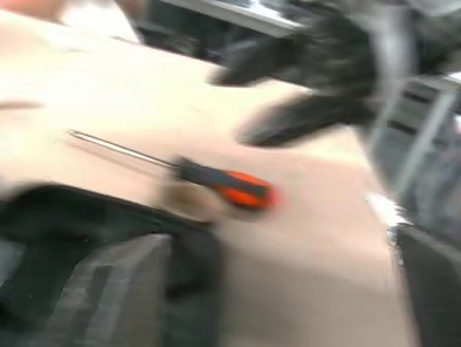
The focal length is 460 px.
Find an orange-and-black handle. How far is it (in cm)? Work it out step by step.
Pixel: (243, 190)
Edge pixels: (174, 167), (274, 201)
Size in the image = √((274 − 174)² + (201 − 167)²) = 106 px
Actual size ≈ 8.6 cm
Distance = focal length × actual size ÷ size in the image = 460 × 8.6 ÷ 106 = 37.3 cm
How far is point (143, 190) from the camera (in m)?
0.36
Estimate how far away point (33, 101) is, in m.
0.43
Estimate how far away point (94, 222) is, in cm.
28.6
